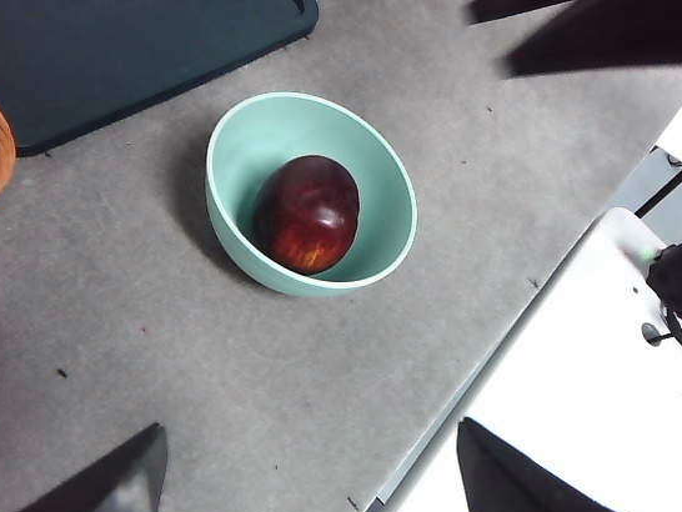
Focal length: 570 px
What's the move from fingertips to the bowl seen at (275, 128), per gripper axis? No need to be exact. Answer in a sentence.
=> The fingertips will meet the bowl after a gripper-frame move of 24 millimetres to the left, 49 millimetres up and 241 millimetres forward.
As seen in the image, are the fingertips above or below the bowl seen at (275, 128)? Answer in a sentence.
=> In the image, the fingertips are below the bowl seen at (275, 128).
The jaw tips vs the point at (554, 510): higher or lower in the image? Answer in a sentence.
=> The jaw tips are higher in the image.
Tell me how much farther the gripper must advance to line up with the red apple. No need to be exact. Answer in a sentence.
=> For the fingertips to be even with the red apple, the arm must advance 188 millimetres.
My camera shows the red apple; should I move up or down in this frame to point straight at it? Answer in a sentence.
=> To be aimed dead at the red apple, I should move in my camera view up.
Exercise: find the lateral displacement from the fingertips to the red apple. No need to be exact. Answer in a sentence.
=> Laterally, the red apple lies away from the gripper tips by 4 millimetres to the left.
